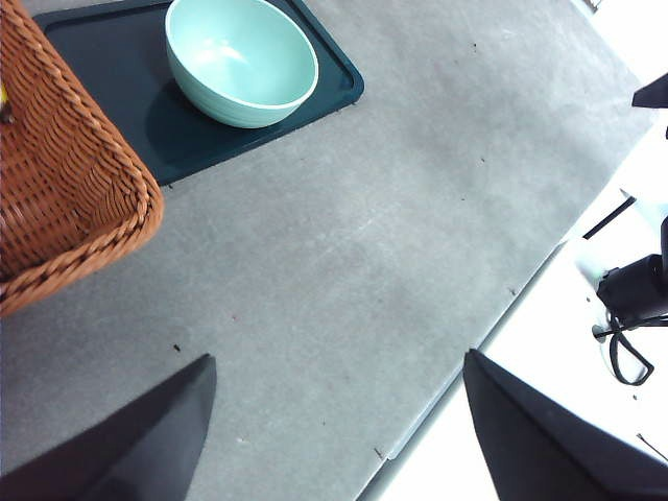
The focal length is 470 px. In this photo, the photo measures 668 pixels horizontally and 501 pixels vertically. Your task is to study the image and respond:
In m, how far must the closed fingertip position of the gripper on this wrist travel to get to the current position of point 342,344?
0.25

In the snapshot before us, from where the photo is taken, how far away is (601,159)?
0.66m

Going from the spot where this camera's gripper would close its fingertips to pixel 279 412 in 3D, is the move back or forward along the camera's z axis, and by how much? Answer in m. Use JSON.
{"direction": "forward", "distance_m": 0.201}

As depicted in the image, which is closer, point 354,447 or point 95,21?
point 354,447

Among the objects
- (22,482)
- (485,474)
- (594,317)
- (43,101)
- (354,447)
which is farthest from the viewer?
(594,317)

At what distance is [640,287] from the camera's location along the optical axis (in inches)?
19.12

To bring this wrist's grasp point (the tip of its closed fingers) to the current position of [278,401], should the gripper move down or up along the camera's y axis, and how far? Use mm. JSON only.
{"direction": "down", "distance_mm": 74}

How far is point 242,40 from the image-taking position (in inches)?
16.63

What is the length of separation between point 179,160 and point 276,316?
14.3 centimetres

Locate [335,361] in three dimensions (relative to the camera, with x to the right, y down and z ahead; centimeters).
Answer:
(-0.5, 8.4, 35.8)

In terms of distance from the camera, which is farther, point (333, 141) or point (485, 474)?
point (333, 141)

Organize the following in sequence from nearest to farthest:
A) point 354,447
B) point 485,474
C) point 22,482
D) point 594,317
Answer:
1. point 22,482
2. point 354,447
3. point 485,474
4. point 594,317

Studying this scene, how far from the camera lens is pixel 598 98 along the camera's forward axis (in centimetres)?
73.5

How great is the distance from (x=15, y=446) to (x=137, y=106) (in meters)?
0.25

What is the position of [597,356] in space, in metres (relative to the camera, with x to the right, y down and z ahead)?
(0.259, 0.107, 0.484)

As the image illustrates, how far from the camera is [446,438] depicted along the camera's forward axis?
371 mm

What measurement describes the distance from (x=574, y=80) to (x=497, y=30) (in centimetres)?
14.7

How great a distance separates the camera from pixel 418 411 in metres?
0.37

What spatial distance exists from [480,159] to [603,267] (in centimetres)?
19.3

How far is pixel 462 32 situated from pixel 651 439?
1.738 ft

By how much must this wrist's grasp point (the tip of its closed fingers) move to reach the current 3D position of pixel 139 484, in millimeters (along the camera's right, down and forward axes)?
(-37, 12, -38)

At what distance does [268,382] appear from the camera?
1.080 feet

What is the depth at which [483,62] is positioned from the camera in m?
0.63

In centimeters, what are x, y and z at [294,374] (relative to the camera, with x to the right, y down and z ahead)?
(-3.4, 8.8, 34.0)

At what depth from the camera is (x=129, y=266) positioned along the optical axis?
32.1 centimetres

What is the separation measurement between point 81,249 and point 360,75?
34.6 cm

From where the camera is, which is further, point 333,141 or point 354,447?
point 333,141
